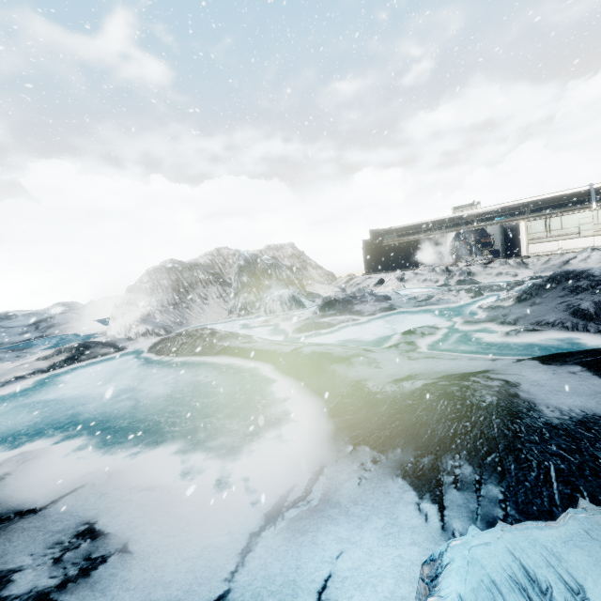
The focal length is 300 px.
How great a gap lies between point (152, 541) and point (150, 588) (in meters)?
0.69

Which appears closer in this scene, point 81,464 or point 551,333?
point 81,464

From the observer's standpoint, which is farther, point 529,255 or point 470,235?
point 470,235

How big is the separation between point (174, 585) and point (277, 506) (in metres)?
1.35

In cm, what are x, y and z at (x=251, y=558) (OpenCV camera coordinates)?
(-54, 284, 331)

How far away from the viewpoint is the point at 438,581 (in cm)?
216

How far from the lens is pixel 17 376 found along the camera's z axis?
43.1 feet

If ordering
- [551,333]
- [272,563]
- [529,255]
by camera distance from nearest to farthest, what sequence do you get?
[272,563], [551,333], [529,255]

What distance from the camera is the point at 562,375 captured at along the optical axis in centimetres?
530

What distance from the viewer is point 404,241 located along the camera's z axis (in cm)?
2950

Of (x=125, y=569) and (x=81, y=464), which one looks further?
(x=81, y=464)

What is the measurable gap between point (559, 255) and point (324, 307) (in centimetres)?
1694

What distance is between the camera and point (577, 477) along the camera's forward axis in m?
3.30

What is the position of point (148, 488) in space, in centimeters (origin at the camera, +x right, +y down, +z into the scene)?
(-242, 301, 480)

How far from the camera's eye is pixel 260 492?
439 centimetres

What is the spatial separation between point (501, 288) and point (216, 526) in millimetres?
17777

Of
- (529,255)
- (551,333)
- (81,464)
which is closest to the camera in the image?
(81,464)

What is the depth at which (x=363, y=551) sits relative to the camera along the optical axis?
10.2 ft

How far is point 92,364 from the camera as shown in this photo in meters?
14.4

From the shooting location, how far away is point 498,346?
8.98 m

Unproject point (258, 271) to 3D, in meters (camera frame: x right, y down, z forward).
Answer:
(-3.72, -2.55, 26.72)

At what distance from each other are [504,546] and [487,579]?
0.30m

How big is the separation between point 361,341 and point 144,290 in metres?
17.5
